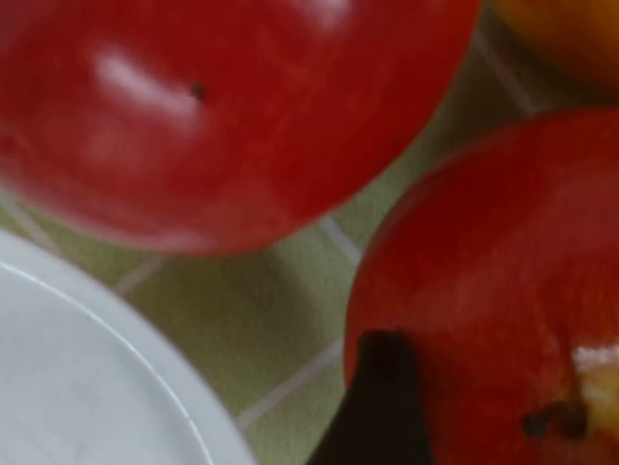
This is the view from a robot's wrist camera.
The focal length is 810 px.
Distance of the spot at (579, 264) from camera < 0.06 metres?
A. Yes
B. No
B.

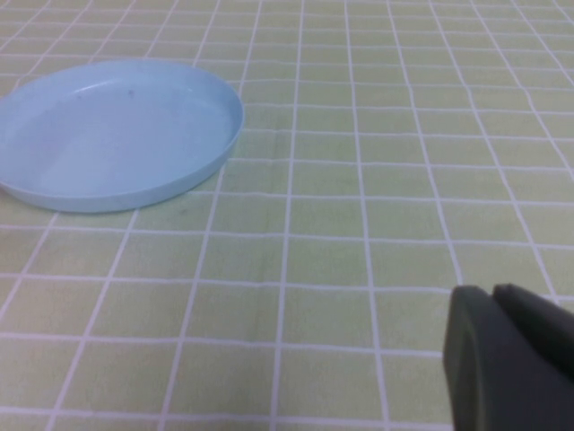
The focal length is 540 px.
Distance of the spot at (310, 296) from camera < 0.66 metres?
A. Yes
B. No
A.

